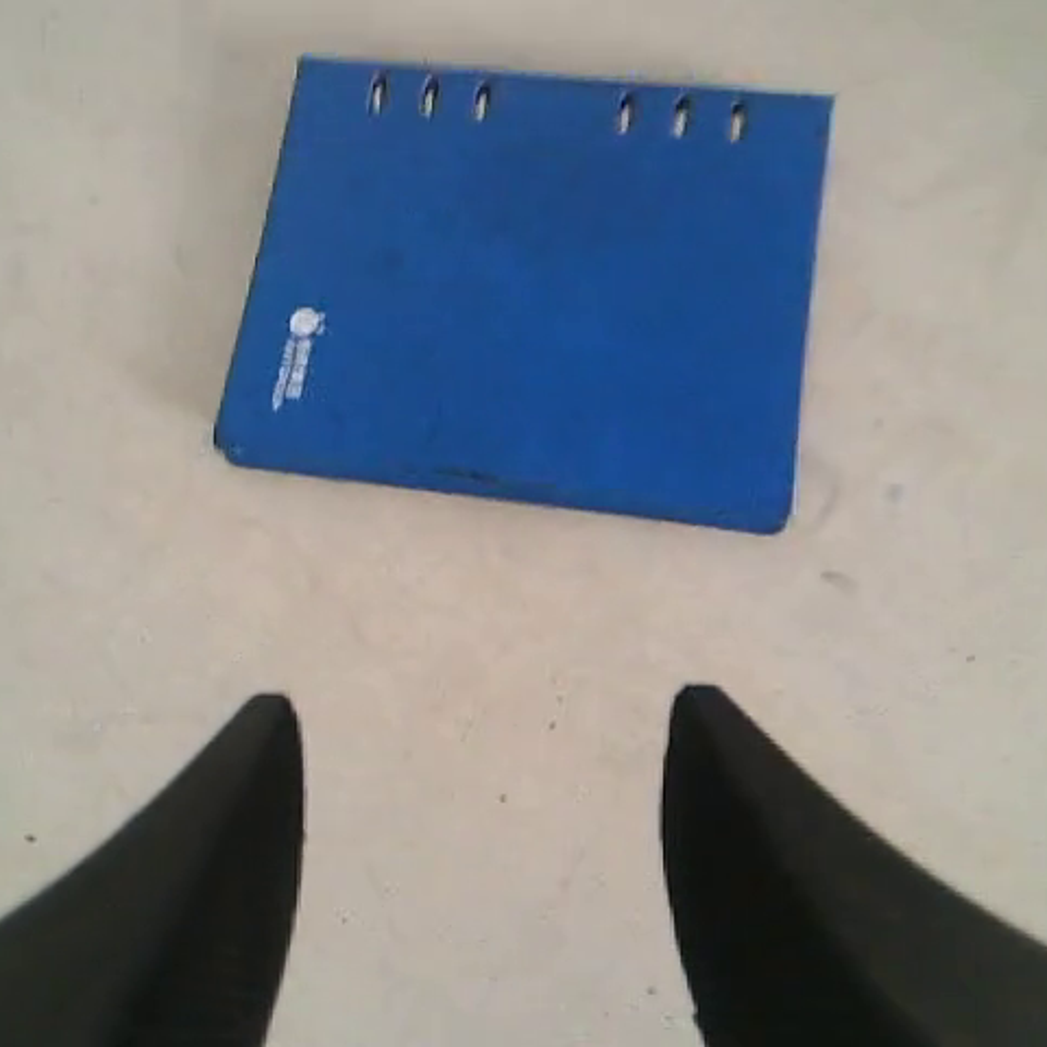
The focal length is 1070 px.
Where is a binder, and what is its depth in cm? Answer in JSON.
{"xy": [531, 295], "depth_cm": 36.0}
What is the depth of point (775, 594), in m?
0.343
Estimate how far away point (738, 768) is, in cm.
9.7
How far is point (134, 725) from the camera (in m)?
0.348
